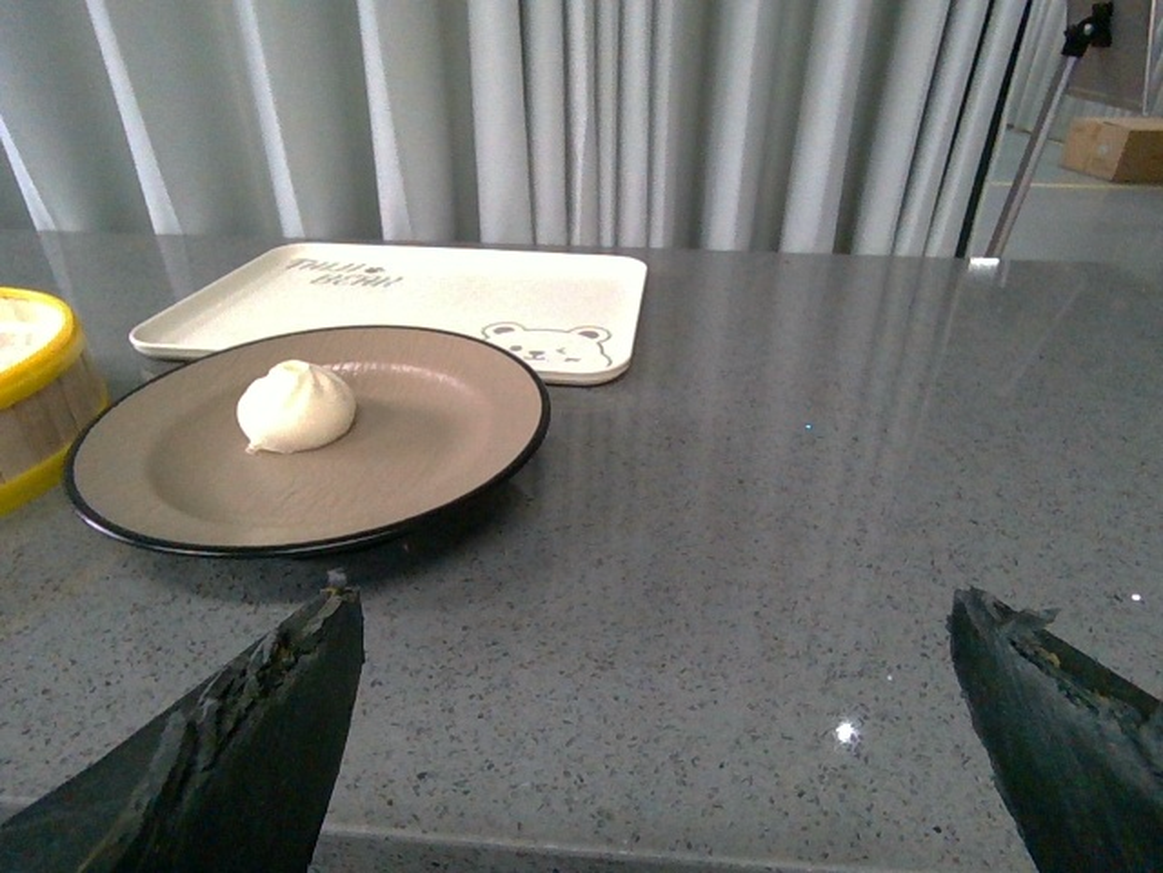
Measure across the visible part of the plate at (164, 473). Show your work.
Physical size ≈ 21.6 cm
Edge pixels: (66, 477), (548, 408)
Size in pixels = √((548 - 66)² + (477 - 408)²) = 487 px
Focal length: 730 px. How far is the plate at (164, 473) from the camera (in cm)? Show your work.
Depth = focal length · physical size / size in pixels = 730 · 21.6 / 487 = 32.4 cm
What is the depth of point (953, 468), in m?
0.408
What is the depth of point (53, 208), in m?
0.827
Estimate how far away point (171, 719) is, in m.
0.071
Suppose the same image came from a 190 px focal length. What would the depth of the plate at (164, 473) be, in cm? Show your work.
Depth = focal length · physical size / size in pixels = 190 · 21.6 / 487 = 8.4 cm
